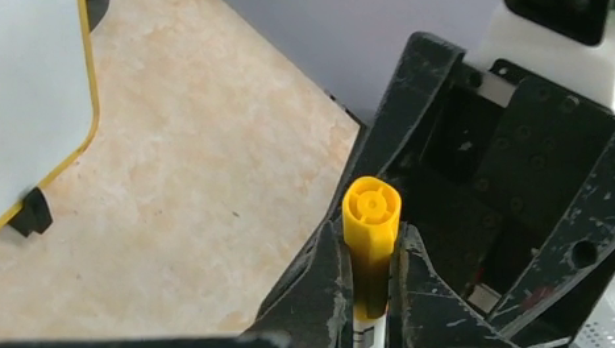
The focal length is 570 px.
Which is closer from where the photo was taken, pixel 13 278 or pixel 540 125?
pixel 540 125

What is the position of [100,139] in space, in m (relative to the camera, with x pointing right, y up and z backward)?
(-0.166, 0.029, -0.484)

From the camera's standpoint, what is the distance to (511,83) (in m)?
0.21

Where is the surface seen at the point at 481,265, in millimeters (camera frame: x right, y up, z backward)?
(68, -36, -217)

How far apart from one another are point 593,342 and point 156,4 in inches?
28.56

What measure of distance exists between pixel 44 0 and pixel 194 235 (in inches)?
8.50

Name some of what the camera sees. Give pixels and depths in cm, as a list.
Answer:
- yellow cap [370,216]: 11.7 cm

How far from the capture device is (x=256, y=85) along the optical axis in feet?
2.20

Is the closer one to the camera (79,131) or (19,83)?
(19,83)

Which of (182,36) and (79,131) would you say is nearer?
(79,131)

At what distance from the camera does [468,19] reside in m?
0.73

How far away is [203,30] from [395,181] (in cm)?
50.2

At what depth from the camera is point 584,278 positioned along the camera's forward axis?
167mm

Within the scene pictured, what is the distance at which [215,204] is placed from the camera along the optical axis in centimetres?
52.4

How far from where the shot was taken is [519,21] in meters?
0.20

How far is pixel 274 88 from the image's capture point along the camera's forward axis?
0.69 metres

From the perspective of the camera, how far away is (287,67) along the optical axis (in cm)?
73.5

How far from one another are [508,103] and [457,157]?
0.03 metres
